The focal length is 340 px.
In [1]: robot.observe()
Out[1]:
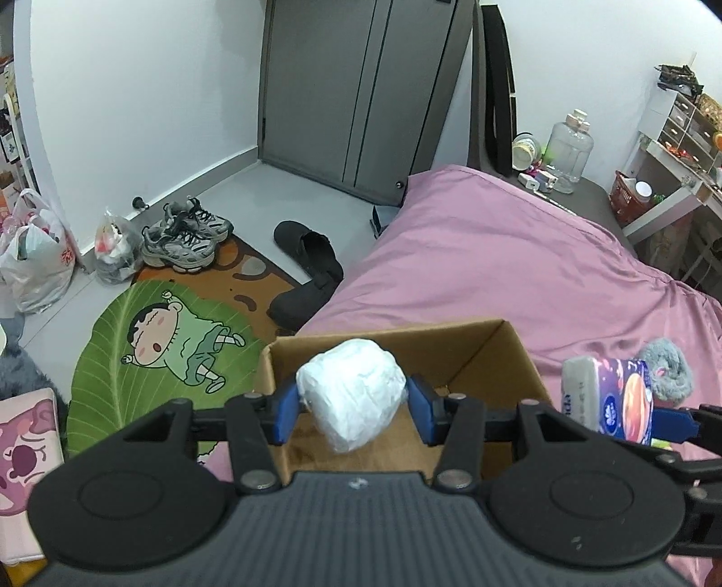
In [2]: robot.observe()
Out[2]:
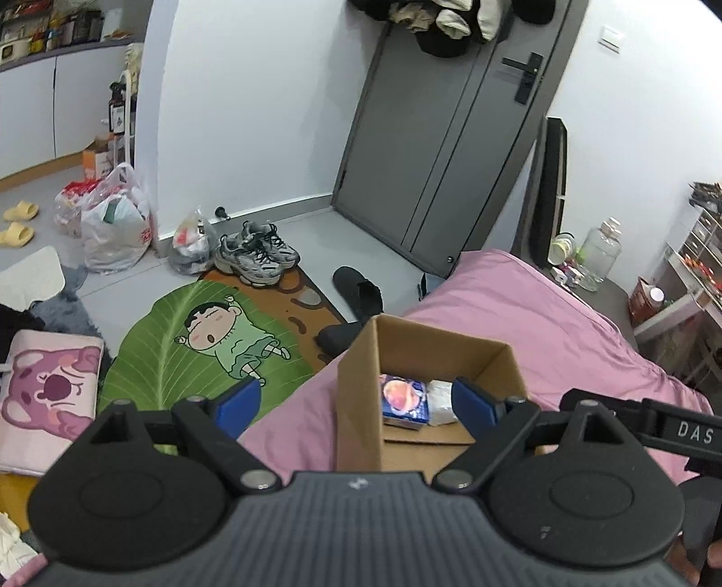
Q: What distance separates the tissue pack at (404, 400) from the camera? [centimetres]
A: 32.0cm
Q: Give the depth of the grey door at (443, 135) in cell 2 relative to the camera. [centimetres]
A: 120.7cm
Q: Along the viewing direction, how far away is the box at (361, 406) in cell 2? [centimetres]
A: 25.1cm
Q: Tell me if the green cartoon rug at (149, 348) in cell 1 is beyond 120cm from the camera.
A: No
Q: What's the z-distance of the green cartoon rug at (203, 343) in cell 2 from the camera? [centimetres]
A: 86.6cm
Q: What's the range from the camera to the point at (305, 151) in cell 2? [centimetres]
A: 133.7cm
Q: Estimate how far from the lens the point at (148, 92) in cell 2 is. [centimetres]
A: 74.9cm
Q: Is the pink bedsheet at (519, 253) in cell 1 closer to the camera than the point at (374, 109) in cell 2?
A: Yes
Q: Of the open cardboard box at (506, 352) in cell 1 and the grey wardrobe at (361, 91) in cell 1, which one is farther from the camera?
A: The grey wardrobe
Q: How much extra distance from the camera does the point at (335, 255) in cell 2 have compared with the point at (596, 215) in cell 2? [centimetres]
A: 44.8cm
